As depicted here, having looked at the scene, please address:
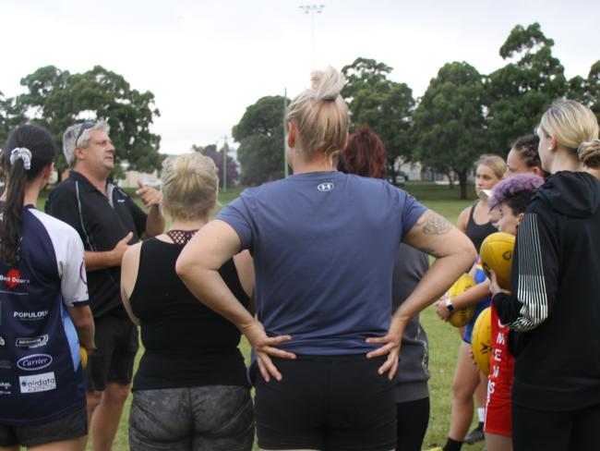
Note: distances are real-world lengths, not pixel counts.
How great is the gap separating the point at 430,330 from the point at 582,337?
6.63 meters

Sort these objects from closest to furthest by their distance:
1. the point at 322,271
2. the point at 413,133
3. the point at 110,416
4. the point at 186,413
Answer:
1. the point at 322,271
2. the point at 186,413
3. the point at 110,416
4. the point at 413,133

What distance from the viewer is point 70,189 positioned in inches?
179

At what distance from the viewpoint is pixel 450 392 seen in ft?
21.0

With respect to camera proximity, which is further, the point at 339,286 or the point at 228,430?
the point at 228,430

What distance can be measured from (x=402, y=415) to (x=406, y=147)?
56922 millimetres

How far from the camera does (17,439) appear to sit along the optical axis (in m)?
3.08

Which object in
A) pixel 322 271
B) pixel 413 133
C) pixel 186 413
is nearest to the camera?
pixel 322 271

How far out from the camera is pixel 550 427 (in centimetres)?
282

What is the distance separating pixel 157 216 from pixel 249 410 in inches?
92.3

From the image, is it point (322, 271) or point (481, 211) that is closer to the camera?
point (322, 271)

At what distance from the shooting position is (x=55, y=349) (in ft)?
10.2

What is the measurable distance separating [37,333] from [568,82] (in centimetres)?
5246

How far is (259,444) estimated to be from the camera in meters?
2.63

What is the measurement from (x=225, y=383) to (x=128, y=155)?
56327 millimetres

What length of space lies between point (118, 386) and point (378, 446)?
9.08 feet

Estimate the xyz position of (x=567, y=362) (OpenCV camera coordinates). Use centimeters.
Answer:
(117, 60, 280)

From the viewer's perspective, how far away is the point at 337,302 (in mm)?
2521

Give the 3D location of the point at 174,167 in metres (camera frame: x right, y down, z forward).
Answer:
(-0.62, -0.29, 3.18)

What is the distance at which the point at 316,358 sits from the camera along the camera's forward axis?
2508 millimetres

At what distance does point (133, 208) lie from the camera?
5.13 meters

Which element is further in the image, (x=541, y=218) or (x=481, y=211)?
(x=481, y=211)

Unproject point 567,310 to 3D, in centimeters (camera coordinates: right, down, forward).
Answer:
(117, 37, 281)
